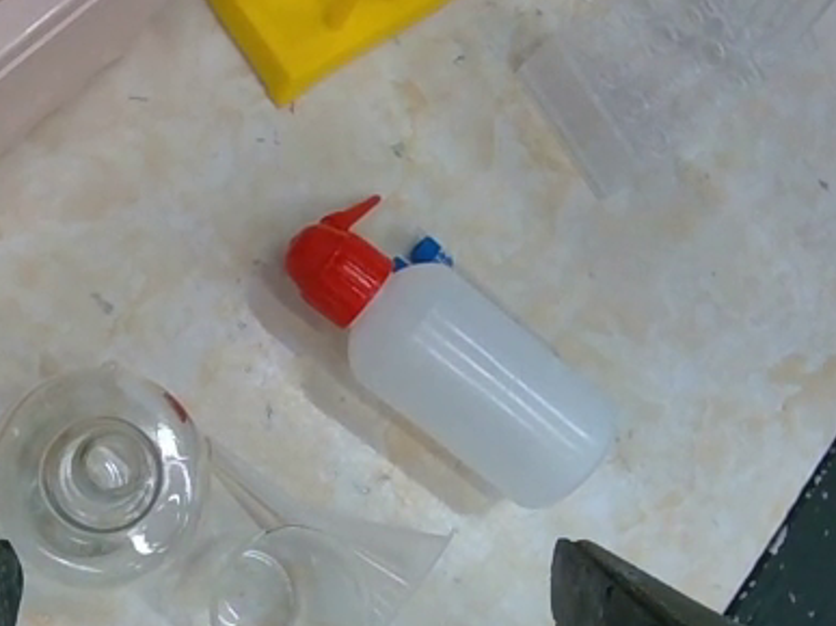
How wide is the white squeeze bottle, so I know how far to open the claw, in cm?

5.7 centimetres

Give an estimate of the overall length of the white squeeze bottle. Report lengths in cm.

15.0 centimetres

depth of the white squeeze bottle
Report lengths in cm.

36.6 centimetres

